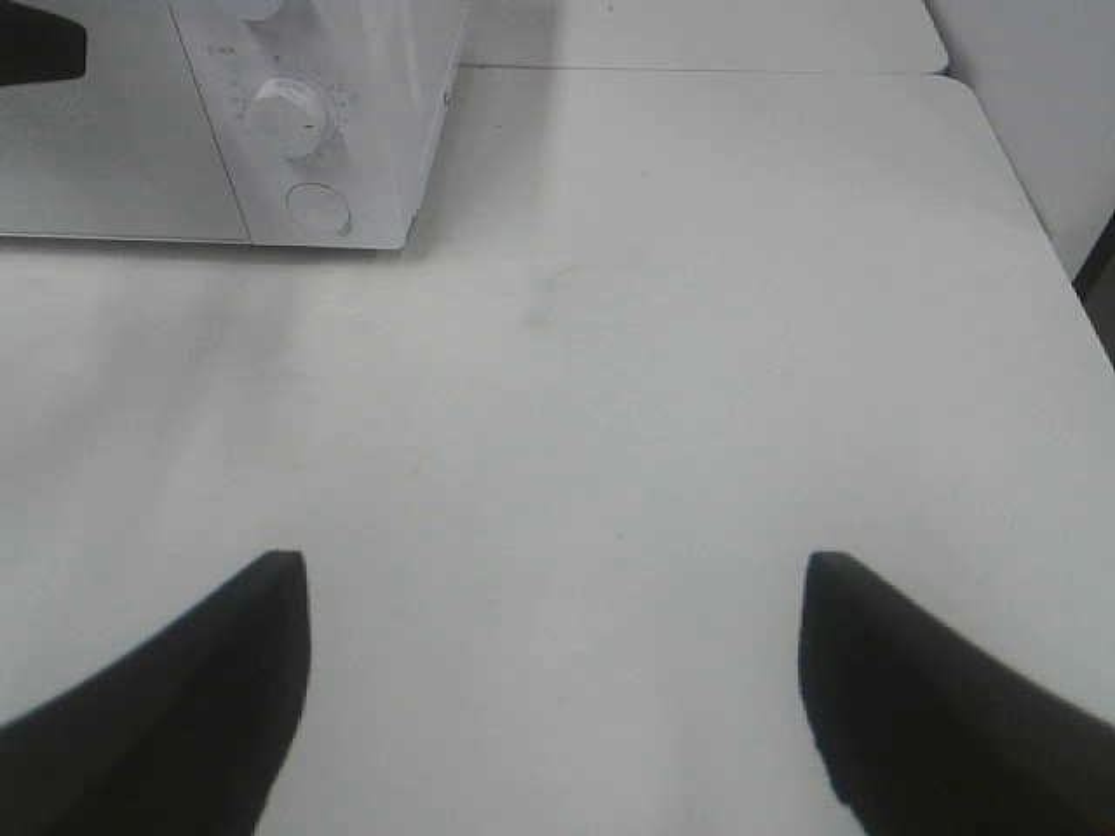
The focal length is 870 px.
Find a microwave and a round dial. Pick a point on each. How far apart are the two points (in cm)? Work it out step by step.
Microwave: at (164, 121), depth ≈ 46.8 cm
Round dial: at (288, 108), depth ≈ 43.9 cm
Offset across the image ≈ 7.4 cm
Depth offset = 46.8 - 43.9 = 2.9 cm
Straight-line distance = √(offset across the image² + depth offset²) = √(7.4² + 2.9²) = 7.9 cm
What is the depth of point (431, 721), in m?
0.35
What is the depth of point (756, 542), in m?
0.40
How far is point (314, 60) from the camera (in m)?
0.43
